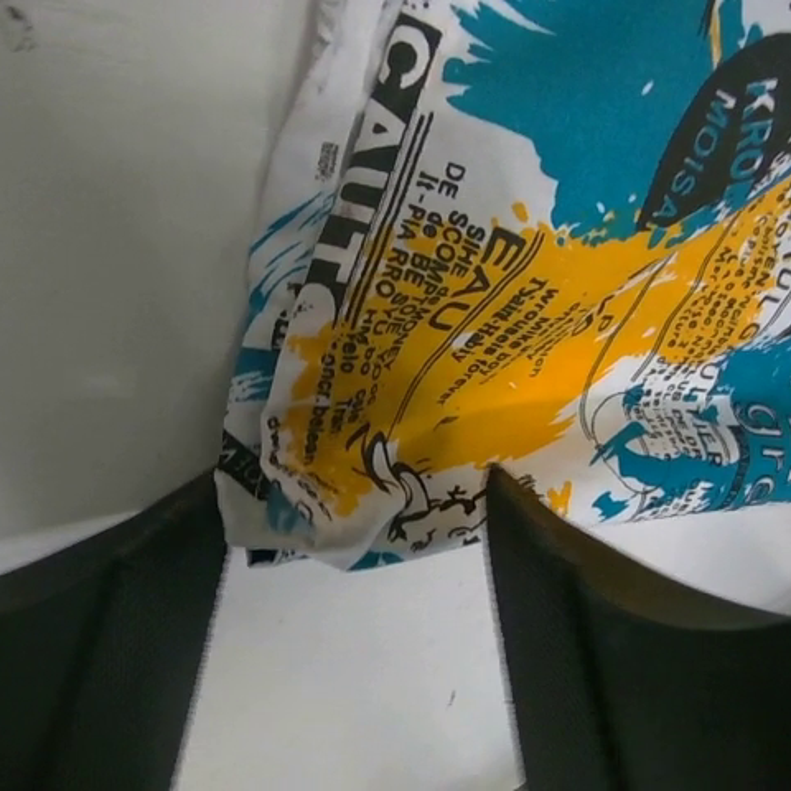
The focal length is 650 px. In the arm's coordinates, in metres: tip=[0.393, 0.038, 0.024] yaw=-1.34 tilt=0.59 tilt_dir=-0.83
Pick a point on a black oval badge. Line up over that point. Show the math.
Black oval badge: pixel (760, 106)
Where the gripper would land: (354, 473)
Error right in the picture ≈ 0.090 m
Error up in the picture ≈ 0.073 m
Picture right, in the arm's axes = (cos(yaw), sin(yaw)) = (cos(-1.34), sin(-1.34)) = (0.229, -0.973)
Picture up, in the arm's axes = (-sin(yaw), cos(yaw)) = (0.973, 0.229)
Move = error right × picture right + error up × picture up = 0.090 × (0.229, -0.973) + 0.073 × (0.973, 0.229) = (0.092, -0.071) m
Target = tip + move = (0.393, 0.038) + (0.092, -0.071) = (0.485, -0.033) m
Distance to move = √(0.092² + (-0.071)²) = 0.116 m
Lined up before moving (within 0.02 m)? 0.116 ≥ 0.02, so no
